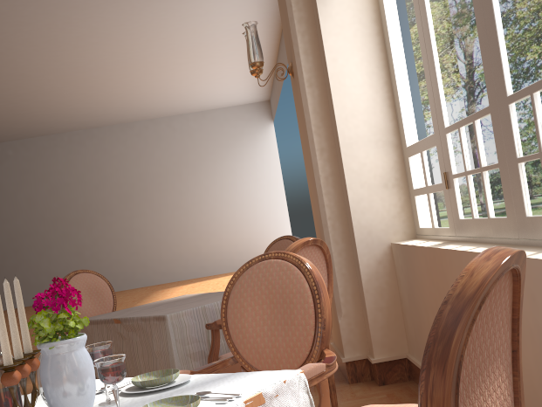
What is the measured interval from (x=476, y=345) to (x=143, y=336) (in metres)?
2.82

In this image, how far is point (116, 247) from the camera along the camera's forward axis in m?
18.8

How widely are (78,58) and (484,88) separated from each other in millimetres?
10034

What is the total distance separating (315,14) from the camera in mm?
4550

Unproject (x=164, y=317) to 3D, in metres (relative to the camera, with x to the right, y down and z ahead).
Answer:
(-0.50, 0.54, 3.63)

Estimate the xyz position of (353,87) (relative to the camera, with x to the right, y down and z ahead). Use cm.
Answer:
(47, -66, 443)

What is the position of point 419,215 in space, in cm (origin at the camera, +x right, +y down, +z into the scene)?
(82, 7, 429)

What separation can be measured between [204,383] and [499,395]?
0.77 meters

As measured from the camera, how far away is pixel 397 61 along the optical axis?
4239 millimetres

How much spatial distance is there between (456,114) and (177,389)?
6.53 feet

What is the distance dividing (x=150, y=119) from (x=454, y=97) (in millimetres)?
16205

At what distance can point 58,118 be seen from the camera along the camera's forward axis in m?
16.9

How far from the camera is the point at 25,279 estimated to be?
61.6 ft

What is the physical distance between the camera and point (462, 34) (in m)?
3.05

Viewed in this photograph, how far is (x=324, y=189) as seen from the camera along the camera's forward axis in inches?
181

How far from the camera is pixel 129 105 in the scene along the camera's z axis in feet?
54.7

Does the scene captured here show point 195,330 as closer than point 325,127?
Yes

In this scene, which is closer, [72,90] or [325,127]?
[325,127]

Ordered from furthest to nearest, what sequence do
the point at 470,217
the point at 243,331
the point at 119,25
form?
1. the point at 119,25
2. the point at 470,217
3. the point at 243,331

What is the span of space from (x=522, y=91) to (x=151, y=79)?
40.8 feet

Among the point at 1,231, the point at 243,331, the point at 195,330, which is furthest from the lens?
the point at 1,231

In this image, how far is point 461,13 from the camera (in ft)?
9.92
